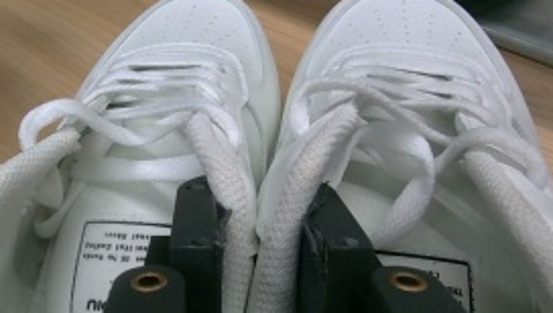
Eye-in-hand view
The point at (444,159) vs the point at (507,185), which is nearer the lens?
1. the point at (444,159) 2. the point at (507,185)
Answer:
2.
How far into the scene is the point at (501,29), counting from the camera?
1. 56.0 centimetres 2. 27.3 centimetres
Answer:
2.
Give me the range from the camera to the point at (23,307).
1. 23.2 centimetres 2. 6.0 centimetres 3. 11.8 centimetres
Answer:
3.
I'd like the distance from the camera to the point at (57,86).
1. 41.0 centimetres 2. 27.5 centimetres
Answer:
2.
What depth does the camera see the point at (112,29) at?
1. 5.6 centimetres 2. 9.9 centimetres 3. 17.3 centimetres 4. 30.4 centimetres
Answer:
4.
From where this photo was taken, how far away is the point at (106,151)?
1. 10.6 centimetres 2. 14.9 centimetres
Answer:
2.
